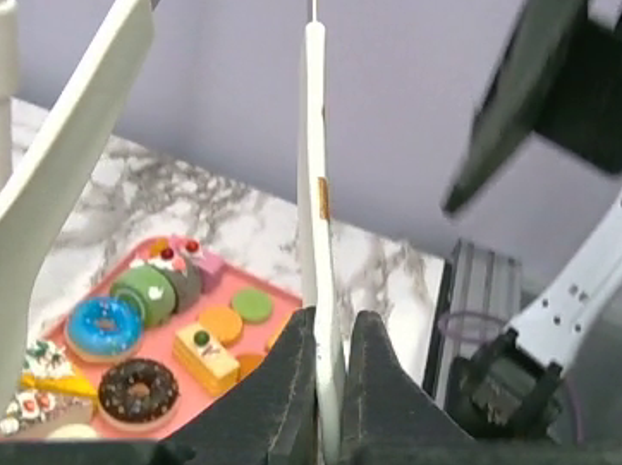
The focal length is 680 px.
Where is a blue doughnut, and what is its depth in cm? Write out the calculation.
Position in the image: (102, 326)
Edge pixels: (66, 329), (141, 329)
Apparent size = 141 - 66 = 75 px
Real size ≈ 6.6 cm
Distance = focal length * real size / apparent size = 680 * 6.6 / 75 = 59.8 cm
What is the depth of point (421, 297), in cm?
82.4
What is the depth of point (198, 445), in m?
0.077
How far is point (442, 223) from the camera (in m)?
0.897
